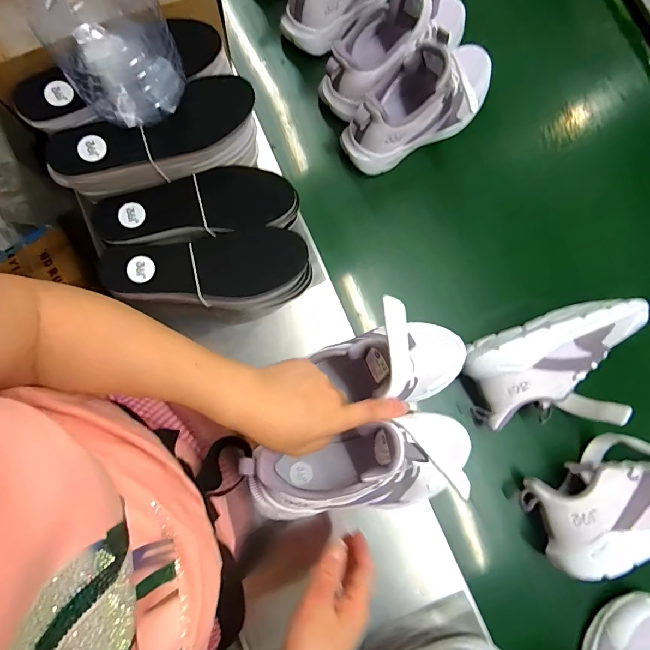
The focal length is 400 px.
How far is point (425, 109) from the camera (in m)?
0.46
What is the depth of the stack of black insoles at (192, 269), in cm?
43.6
